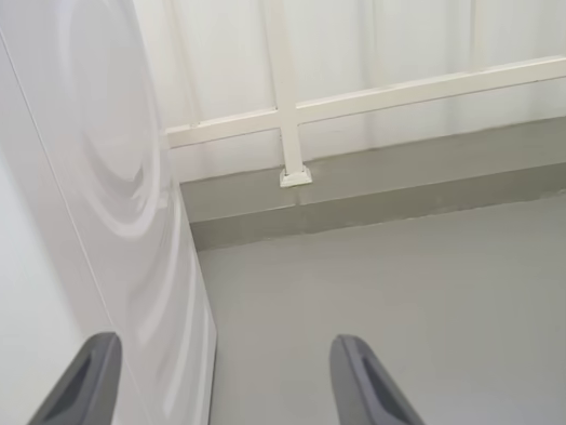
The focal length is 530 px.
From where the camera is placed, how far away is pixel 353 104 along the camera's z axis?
4.100ft

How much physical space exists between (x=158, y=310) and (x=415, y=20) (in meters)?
0.929

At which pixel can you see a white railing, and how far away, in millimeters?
(490,69), 1244 millimeters

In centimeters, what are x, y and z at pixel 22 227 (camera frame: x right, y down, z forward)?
(-16.2, 0.8, 31.4)

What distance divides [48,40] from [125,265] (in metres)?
0.189

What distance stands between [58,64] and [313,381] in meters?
0.562

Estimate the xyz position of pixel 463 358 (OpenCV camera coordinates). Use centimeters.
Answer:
(25.9, 21.1, 77.9)

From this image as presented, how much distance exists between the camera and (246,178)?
136.8cm

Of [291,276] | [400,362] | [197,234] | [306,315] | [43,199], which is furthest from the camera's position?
[197,234]

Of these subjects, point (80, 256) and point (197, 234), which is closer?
point (80, 256)

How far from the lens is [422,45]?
1.244 meters

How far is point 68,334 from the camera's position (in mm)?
347

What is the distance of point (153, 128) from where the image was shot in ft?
2.226

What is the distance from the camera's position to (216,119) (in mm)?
1263

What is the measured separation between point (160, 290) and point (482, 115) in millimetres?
1061

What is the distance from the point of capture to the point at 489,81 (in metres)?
1.247

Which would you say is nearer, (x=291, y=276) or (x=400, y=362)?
(x=400, y=362)

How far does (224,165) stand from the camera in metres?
1.357
